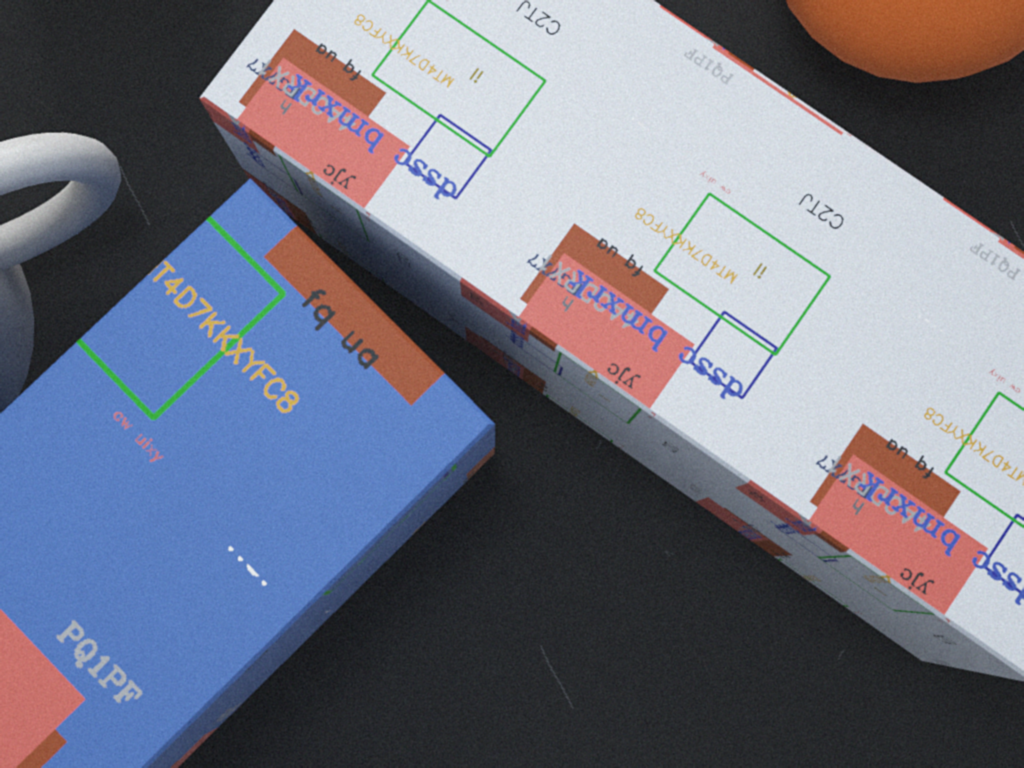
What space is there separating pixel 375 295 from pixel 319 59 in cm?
8.2

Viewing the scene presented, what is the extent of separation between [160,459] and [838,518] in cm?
13.1

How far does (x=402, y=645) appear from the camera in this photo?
351 mm

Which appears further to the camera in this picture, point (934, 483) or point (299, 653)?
point (299, 653)

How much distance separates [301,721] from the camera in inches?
13.71

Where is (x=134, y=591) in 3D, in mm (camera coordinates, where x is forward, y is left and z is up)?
(281, 72, -40)

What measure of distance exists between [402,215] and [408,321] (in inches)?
2.96

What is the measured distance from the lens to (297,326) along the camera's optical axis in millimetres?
288

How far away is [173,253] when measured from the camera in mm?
290

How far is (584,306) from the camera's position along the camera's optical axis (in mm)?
286

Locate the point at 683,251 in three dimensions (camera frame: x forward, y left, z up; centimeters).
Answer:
(28.8, -3.4, 2.6)

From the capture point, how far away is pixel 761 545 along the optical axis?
13.79 inches

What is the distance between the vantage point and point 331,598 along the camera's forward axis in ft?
1.013

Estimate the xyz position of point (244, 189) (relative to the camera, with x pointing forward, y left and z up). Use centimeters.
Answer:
(29.1, 5.3, 3.9)

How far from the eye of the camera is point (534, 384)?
1.157 ft

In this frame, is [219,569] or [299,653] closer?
[219,569]

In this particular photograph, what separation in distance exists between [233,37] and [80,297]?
0.248 ft

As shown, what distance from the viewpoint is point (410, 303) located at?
1.186 feet

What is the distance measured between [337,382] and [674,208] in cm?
7.4

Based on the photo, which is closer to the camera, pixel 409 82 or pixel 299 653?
pixel 409 82

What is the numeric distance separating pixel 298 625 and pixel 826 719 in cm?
13.4
